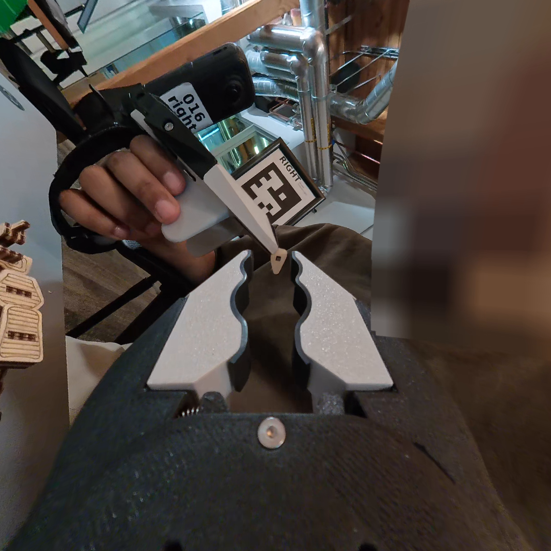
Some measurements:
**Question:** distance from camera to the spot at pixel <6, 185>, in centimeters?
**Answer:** 20

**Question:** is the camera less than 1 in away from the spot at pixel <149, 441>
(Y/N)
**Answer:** N

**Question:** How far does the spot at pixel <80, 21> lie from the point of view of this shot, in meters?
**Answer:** 1.89

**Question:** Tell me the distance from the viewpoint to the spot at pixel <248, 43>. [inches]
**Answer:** 124

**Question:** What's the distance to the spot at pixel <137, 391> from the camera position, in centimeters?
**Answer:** 6

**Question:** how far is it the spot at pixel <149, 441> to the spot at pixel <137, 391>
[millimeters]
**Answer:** 17

